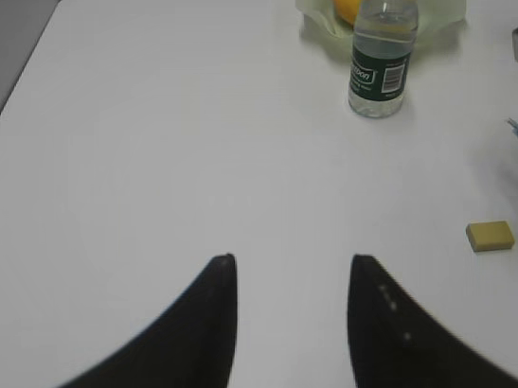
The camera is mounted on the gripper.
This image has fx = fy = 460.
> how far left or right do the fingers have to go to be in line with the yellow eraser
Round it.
17 cm to the right.
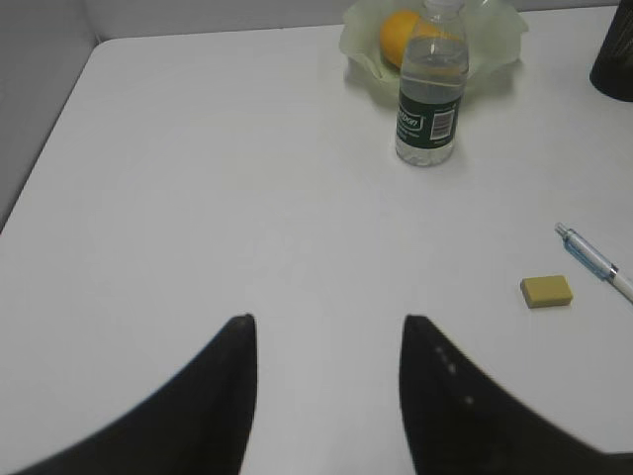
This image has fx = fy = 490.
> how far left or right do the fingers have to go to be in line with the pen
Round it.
22 cm to the right.
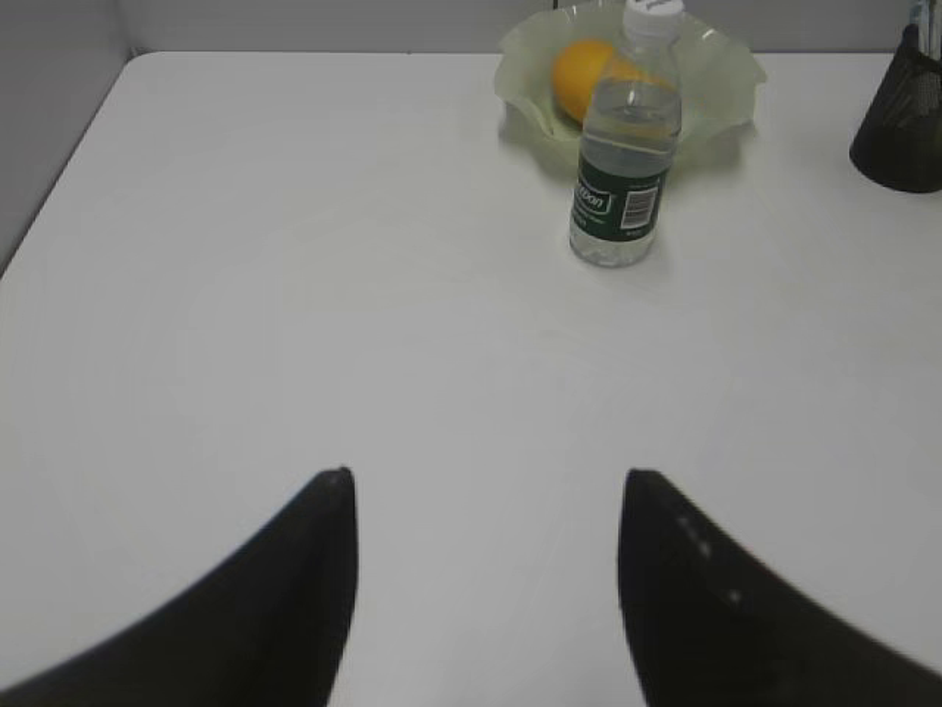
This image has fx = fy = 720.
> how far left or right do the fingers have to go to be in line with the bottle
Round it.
9 cm to the right.
